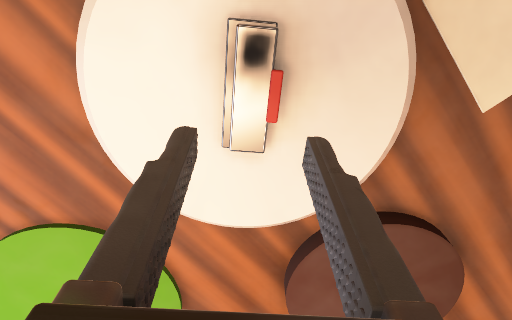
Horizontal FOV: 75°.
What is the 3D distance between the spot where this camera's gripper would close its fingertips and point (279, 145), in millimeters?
86

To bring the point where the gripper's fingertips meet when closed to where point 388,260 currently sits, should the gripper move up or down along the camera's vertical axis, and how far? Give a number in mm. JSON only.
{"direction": "down", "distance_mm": 34}

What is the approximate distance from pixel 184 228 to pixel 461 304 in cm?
30.5

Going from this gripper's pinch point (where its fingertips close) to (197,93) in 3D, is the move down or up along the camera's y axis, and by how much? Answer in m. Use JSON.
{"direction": "up", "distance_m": 0.040}

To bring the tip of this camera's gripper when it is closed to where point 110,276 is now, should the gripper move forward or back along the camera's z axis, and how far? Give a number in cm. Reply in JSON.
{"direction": "back", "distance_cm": 9.1}

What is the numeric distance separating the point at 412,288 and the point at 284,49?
0.173m

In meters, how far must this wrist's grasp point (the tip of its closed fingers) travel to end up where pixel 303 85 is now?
0.085

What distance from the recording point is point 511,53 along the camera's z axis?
0.235 metres

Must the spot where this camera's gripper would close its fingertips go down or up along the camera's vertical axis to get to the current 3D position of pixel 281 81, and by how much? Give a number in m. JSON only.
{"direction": "up", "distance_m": 0.044}

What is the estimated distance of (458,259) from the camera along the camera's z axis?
301mm

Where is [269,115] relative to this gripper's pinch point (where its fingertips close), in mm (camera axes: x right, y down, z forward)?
(11, -23, 57)

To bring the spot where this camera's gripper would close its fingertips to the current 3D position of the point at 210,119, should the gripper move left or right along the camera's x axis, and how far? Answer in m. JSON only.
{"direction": "left", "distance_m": 0.030}

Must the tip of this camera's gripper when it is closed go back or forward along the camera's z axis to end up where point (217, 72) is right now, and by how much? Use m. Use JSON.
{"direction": "forward", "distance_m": 0.057}

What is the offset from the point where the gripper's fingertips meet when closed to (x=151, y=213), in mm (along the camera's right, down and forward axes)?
(-29, 23, -69)

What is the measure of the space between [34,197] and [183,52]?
0.188 m

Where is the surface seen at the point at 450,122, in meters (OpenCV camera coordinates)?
(0.152, -0.029, 0.260)

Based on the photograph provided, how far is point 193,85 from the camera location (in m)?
0.229

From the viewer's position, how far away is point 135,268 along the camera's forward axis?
0.266 feet

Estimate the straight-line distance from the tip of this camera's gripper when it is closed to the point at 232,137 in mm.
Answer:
68

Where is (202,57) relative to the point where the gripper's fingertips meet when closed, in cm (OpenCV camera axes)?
(-3.3, -6.1, 5.3)
